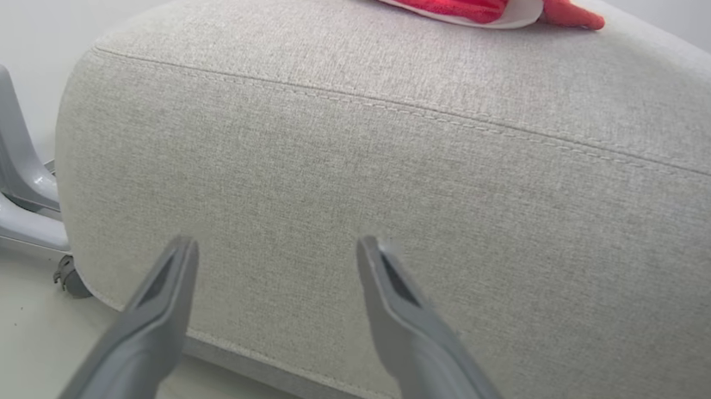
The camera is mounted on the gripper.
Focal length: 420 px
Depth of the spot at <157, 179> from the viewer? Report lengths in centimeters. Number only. 26.6
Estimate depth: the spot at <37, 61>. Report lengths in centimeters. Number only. 52.1
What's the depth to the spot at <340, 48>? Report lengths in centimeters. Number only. 26.6
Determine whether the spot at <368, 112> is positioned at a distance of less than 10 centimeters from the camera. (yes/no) No
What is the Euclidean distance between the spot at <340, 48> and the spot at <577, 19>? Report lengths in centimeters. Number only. 17.0
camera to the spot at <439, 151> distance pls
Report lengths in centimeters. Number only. 23.7
